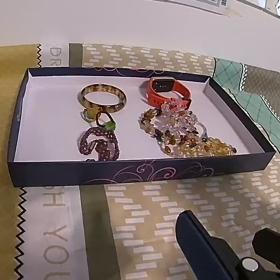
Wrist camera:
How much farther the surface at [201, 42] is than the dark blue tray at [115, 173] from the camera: 0.244 m.
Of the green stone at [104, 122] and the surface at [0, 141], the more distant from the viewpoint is the green stone at [104, 122].
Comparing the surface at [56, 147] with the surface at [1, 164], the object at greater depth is the surface at [56, 147].
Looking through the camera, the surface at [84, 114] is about 0.272 m away.
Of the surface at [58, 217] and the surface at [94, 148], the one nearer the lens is the surface at [58, 217].
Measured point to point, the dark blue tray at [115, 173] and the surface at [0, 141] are 0.130 m apart.
